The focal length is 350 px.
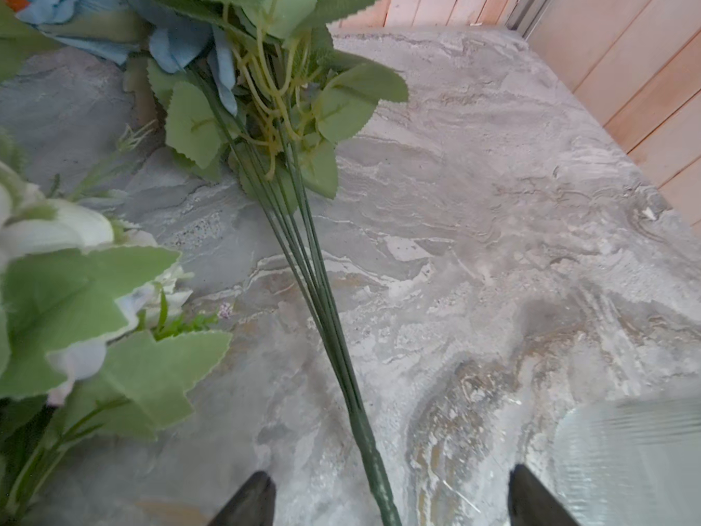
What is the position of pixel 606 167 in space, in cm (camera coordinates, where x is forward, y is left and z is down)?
(41.3, -32.3, -11.3)

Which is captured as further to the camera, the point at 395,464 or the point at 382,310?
the point at 382,310

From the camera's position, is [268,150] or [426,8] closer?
[268,150]

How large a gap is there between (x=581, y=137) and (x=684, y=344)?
0.260 metres

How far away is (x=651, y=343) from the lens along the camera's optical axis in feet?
0.929

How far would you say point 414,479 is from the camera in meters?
0.177

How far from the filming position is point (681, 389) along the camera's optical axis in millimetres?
268

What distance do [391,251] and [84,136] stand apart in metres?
0.192

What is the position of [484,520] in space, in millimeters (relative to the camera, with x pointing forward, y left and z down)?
(176, -73, 131)

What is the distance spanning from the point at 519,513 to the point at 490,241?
232 mm

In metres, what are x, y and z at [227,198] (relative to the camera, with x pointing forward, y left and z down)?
(0.231, 0.075, -0.037)

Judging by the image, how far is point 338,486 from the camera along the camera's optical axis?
16.7 cm

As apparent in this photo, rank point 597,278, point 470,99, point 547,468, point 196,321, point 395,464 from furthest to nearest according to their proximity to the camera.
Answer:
point 470,99, point 597,278, point 547,468, point 395,464, point 196,321

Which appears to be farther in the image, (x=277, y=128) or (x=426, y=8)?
(x=426, y=8)

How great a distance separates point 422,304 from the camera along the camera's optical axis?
233mm

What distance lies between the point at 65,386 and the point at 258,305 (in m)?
0.099

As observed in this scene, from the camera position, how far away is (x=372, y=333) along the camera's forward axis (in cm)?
21.2

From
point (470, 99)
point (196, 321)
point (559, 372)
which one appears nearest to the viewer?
point (196, 321)

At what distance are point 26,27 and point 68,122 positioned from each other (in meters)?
0.045

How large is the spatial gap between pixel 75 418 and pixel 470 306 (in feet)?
0.706

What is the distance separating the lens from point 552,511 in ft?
0.219

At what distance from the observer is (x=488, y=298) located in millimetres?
253

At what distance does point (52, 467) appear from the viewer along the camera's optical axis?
5.14 inches
